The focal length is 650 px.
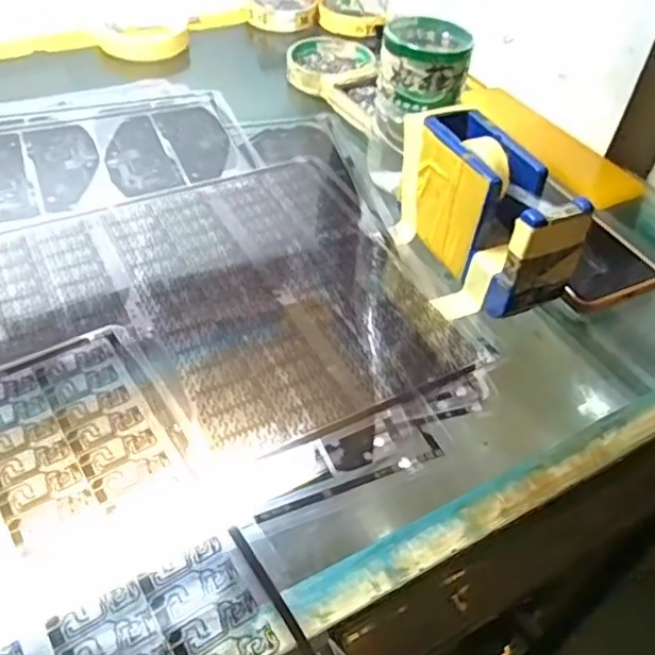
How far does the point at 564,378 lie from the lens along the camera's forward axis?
625 millimetres

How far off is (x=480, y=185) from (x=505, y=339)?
28.5cm

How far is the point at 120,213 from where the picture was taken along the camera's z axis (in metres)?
0.46

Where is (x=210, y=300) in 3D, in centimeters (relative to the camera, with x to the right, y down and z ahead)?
(-7.3, -1.7, 40.6)

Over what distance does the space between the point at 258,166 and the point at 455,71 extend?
0.558 feet

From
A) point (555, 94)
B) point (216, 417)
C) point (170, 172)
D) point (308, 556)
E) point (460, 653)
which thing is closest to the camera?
point (308, 556)

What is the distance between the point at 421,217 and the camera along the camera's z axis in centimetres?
45.2

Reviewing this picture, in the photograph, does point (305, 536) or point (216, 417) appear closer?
point (305, 536)

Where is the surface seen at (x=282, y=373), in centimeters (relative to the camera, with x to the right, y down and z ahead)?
(-2.5, 2.6, 36.6)

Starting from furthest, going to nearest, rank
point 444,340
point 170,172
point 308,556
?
point 170,172
point 444,340
point 308,556

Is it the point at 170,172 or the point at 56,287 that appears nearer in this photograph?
the point at 56,287

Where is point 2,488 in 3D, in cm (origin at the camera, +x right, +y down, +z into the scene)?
(-15.3, 7.6, 30.7)

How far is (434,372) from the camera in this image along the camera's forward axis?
1.224 feet

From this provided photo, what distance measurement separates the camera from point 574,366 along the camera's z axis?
62.8cm

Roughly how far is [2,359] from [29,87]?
42.6cm

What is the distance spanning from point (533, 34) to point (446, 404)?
404mm

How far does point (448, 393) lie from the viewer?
0.36 m

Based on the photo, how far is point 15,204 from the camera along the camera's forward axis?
1.513 ft

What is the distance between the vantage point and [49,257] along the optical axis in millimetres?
423

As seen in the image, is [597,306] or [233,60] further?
[233,60]

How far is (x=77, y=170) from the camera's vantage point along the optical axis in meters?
0.50

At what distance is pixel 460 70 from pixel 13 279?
319 mm

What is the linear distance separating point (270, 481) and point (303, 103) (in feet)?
1.42
